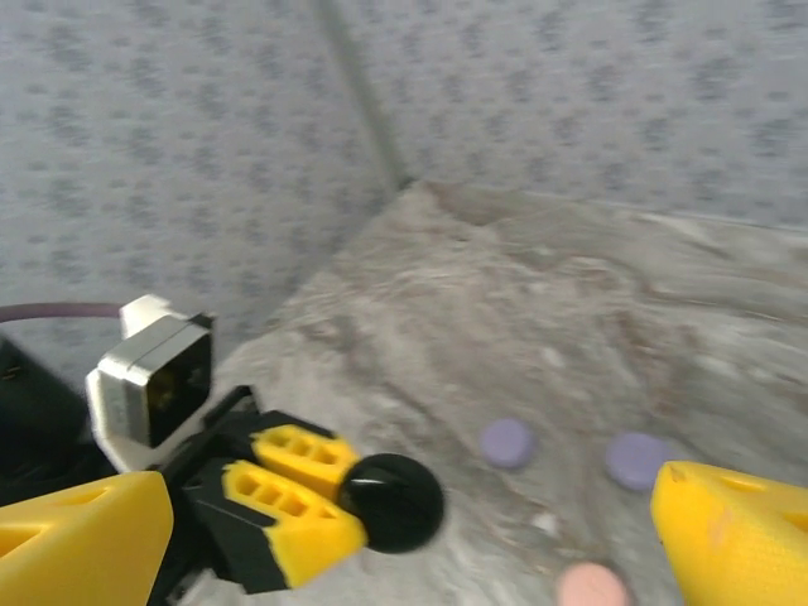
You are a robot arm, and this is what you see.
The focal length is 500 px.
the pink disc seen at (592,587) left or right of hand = right
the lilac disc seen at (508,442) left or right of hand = right
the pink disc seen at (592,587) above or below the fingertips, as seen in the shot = below
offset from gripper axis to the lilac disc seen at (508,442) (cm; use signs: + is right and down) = (9.4, 24.9)
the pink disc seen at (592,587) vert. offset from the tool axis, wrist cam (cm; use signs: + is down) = 27.0
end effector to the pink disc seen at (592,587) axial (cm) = 16.0
